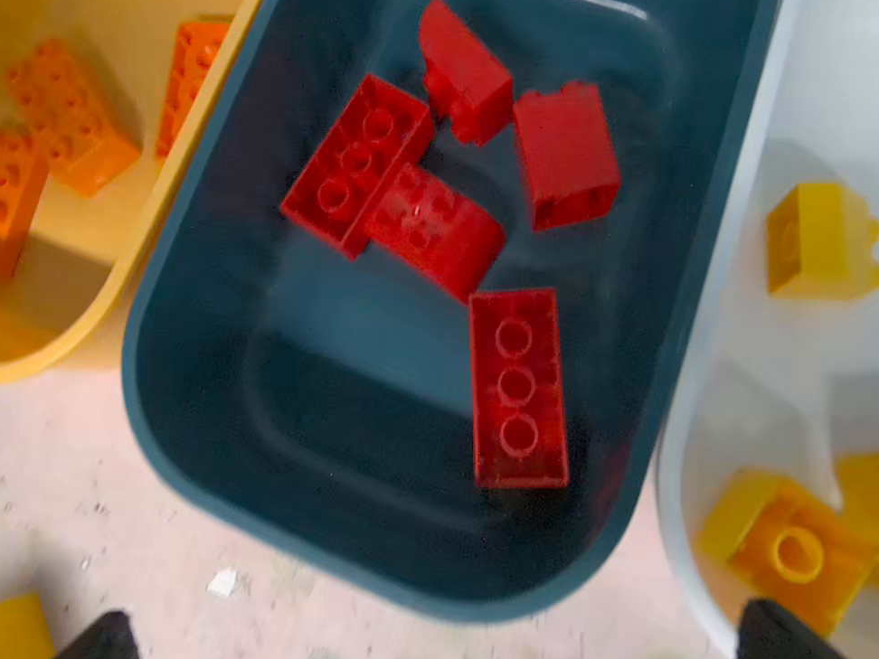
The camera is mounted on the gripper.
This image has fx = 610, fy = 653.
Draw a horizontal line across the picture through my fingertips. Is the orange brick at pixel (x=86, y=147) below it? no
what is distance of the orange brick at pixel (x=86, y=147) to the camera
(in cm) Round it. about 27 centimetres
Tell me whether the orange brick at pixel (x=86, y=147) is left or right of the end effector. left
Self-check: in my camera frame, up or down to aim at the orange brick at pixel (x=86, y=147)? up
